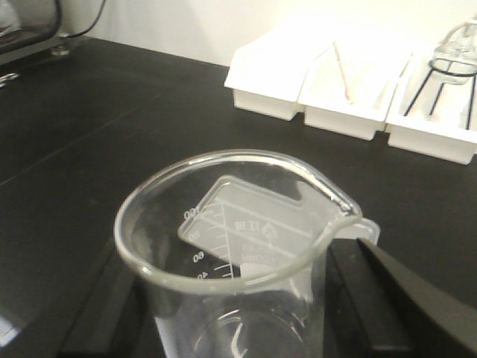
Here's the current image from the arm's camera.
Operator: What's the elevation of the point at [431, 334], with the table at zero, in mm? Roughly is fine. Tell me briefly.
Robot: It's 288 mm up.
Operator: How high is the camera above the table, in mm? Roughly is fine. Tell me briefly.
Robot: The camera is at 352 mm.
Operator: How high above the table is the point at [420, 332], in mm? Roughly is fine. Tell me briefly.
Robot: Its height is 285 mm.
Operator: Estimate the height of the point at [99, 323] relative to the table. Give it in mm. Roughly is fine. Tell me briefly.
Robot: Its height is 282 mm.
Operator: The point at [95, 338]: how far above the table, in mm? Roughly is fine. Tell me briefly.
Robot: It's 284 mm up.
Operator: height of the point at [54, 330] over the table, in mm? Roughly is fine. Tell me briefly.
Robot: It's 284 mm up.
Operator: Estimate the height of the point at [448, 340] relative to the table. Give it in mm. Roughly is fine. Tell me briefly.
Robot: Its height is 292 mm.
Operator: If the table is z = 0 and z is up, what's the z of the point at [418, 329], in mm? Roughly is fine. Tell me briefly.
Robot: Its height is 285 mm.
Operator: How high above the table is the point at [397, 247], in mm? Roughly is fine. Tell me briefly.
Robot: Its height is 0 mm.
